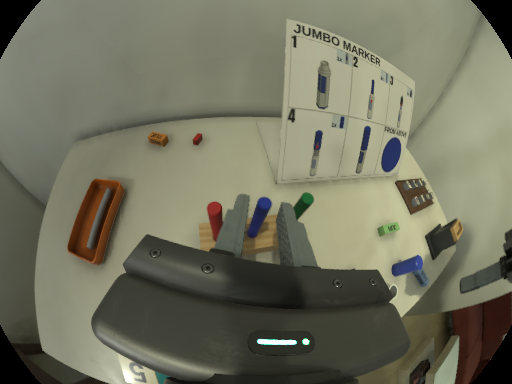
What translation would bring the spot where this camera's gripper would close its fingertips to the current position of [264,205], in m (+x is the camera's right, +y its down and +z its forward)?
(0.001, -0.002, 0.002)

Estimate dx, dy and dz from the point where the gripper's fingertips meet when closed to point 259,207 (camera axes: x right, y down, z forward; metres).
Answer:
(-0.003, 0.000, 0.002)

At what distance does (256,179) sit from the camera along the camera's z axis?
1.067ft

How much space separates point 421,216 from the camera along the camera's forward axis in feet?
1.17

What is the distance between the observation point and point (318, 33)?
0.20m

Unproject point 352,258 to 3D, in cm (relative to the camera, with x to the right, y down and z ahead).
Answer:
(17.5, 12.1, 26.7)

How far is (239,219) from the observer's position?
0.358 ft

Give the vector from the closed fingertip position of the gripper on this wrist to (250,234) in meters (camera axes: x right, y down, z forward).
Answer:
(-0.013, 0.040, 0.064)

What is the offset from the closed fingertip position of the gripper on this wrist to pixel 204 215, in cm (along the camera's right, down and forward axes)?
(-9.0, 2.4, 11.9)

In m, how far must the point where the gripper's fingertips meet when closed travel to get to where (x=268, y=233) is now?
0.09

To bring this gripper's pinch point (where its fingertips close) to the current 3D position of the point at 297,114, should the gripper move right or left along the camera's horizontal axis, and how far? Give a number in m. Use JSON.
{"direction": "right", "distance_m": 0.063}

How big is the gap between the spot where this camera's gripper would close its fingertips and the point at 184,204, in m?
0.18

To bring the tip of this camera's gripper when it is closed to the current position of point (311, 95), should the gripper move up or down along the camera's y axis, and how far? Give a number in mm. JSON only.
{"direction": "up", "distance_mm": 178}

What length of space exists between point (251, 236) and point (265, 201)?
0.08 m

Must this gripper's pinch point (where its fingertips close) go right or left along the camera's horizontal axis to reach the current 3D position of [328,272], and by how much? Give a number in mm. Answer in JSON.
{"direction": "right", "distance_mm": 24}

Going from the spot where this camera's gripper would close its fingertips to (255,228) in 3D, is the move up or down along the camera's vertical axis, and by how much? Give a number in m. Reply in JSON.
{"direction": "down", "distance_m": 0.027}

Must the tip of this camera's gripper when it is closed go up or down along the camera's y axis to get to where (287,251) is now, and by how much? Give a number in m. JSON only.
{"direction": "down", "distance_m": 0.021}

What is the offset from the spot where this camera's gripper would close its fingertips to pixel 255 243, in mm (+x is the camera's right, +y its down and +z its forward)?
(-7, 53, 68)
